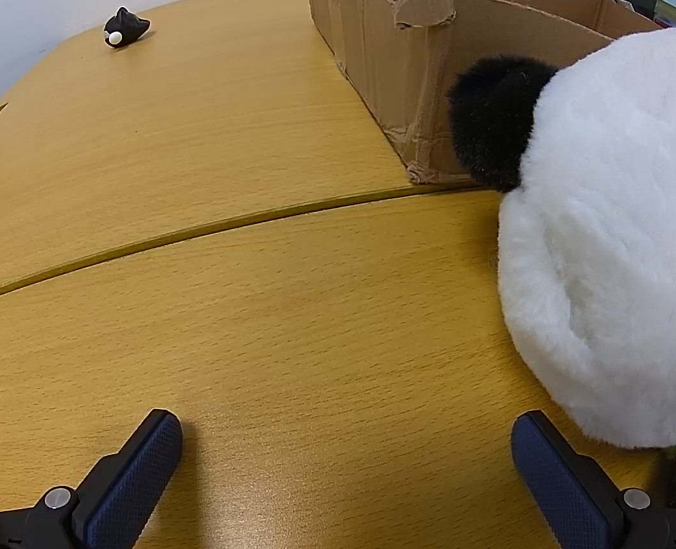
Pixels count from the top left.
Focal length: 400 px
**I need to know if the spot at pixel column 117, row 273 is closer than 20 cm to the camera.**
yep

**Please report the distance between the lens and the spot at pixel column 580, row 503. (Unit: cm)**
Around 6.2 cm.

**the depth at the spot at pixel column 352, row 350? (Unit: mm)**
I'd estimate 127 mm.

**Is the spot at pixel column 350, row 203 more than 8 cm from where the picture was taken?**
yep

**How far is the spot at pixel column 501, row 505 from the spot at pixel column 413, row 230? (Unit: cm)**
Around 11.0 cm, point to point.

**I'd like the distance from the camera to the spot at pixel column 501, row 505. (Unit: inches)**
The camera is 3.6 in from the spot at pixel column 501, row 505.

